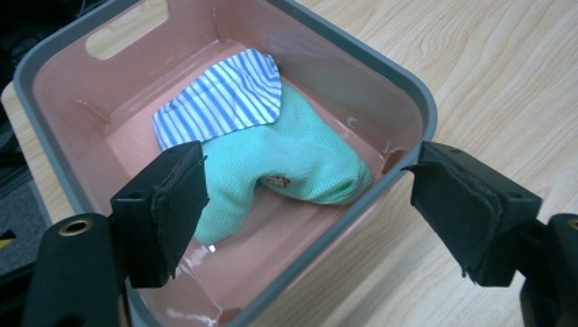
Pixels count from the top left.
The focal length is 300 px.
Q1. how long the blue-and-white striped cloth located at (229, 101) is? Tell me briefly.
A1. close to 11 centimetres

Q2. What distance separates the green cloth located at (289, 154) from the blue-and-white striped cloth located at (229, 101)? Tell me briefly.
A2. Straight line: 7 centimetres.

